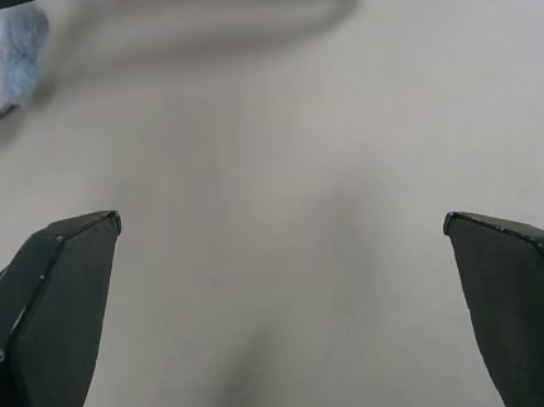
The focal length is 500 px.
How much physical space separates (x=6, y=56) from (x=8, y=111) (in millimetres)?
29

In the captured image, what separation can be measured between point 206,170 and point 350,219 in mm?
52

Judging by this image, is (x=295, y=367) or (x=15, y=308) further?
(x=295, y=367)

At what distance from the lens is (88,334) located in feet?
0.267

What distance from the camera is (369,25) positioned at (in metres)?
0.194

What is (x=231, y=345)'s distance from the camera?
0.142 m

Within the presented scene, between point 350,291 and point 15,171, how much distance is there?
0.127 metres

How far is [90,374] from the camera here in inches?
3.25

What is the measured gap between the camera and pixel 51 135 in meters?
0.183

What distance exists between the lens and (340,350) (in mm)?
139

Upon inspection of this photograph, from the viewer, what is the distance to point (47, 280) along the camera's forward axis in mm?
66

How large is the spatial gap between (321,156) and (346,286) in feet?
0.151

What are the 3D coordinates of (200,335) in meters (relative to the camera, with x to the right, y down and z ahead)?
(-0.021, 0.038, 0.143)

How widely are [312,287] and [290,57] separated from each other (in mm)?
91

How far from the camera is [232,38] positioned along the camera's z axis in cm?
19.5

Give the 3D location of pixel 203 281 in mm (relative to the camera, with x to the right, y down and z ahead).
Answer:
(-21, 24, 152)

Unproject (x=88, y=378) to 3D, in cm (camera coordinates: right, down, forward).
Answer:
(-3.0, 2.9, 8.2)

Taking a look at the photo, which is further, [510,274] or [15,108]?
[15,108]

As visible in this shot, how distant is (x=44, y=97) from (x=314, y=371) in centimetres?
14.3

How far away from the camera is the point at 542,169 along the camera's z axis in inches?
6.38

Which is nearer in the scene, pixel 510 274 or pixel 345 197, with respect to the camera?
pixel 510 274
